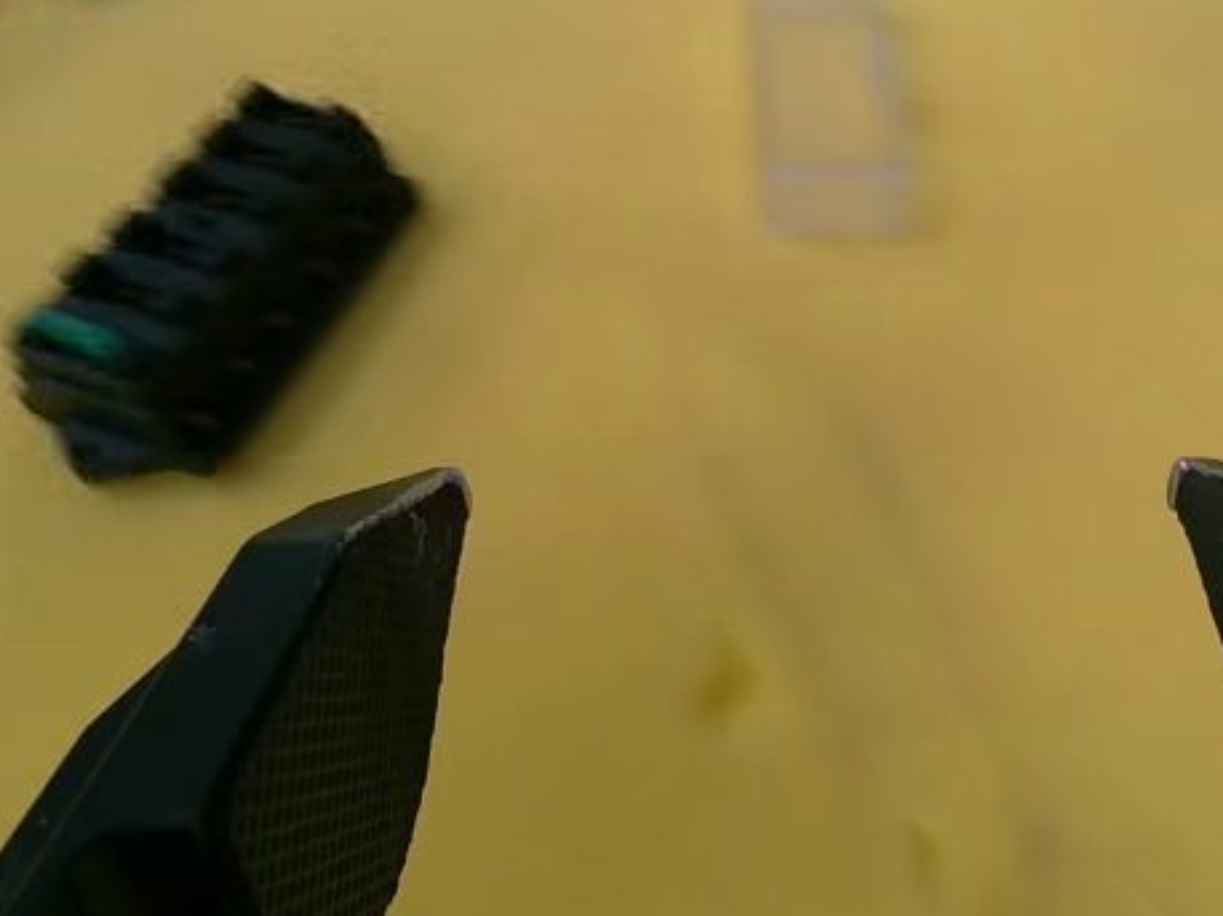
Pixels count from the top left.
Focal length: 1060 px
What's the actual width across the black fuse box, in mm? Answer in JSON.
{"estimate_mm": 46}
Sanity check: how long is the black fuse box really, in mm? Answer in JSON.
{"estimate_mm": 96}
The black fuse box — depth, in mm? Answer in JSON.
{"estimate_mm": 209}
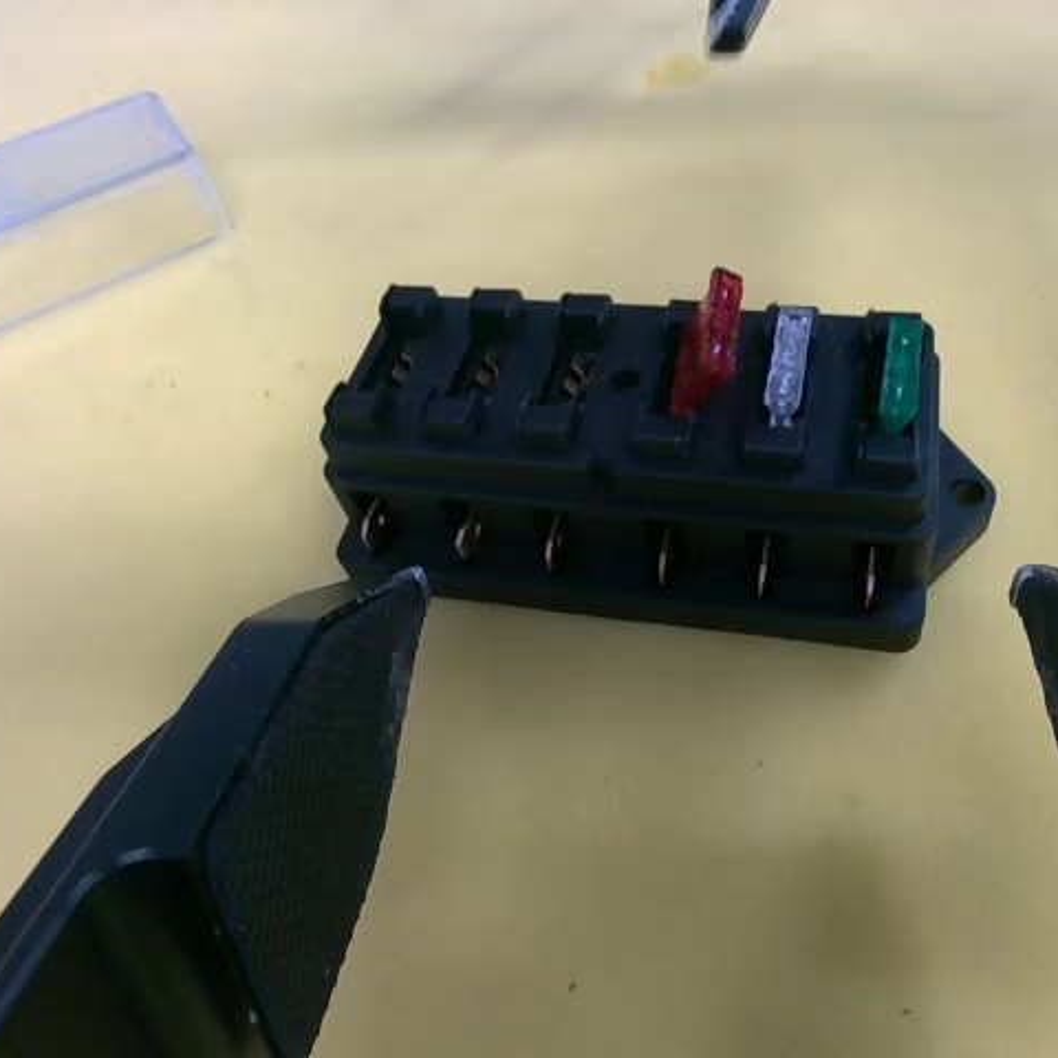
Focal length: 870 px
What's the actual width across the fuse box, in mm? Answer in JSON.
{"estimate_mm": 50}
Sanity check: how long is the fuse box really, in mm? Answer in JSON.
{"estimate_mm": 106}
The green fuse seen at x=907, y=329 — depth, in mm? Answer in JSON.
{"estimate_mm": 127}
